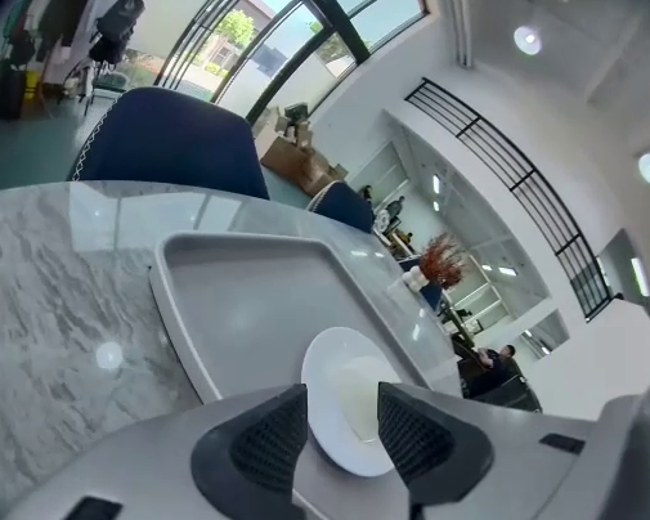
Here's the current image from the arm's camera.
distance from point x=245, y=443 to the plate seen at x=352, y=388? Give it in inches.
~6.1 inches.
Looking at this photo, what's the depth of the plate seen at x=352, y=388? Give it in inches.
~6.9 inches.
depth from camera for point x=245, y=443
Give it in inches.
~2.0 inches.
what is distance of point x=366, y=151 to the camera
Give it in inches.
~180.4 inches.
